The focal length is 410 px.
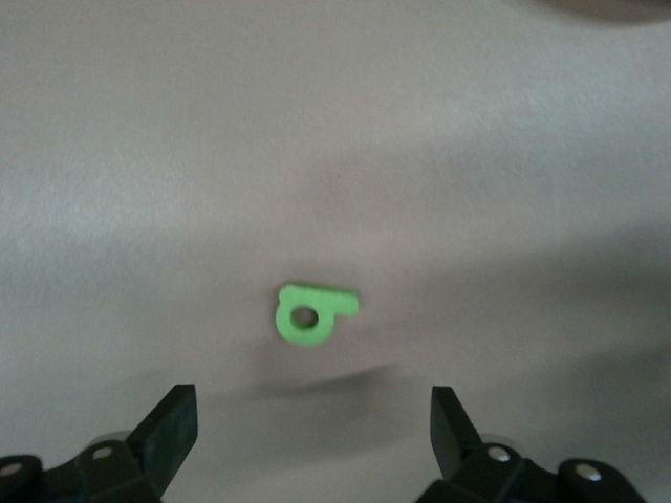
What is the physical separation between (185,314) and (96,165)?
0.07 m

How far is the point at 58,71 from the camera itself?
0.16 m

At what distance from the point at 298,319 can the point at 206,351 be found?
0.141ft

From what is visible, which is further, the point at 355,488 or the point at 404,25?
the point at 355,488

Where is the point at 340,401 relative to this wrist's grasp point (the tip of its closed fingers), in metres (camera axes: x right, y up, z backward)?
(0.011, -0.003, -0.016)

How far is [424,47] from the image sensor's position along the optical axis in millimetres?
159

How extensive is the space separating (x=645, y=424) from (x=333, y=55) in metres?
0.21

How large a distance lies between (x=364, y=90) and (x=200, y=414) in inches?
6.11

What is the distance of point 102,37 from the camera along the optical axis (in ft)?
0.51

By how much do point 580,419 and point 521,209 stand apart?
0.10 m

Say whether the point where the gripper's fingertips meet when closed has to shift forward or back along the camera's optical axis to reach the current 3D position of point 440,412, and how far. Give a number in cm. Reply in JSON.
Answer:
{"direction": "back", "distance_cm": 3.1}

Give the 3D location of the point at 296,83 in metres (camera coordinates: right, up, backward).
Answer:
(-0.017, 0.068, -0.160)

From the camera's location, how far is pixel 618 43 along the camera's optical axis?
0.16 metres

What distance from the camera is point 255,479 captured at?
0.608 ft

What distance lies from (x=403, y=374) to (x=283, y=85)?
13.1 centimetres

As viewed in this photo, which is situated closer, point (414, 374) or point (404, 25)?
point (404, 25)

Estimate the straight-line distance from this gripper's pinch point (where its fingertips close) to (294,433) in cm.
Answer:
2.7

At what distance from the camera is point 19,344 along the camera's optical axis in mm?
173

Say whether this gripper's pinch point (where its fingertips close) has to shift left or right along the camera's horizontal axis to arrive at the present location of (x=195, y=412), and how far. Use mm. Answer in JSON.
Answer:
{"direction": "left", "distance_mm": 43}

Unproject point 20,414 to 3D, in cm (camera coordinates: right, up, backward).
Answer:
(-14.1, -7.0, -17.8)

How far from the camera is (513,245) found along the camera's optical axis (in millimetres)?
172

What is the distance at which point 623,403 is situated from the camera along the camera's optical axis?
18.4cm

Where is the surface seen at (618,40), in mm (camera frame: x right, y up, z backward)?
(111, 86, -160)

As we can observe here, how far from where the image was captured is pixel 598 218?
17.1 centimetres
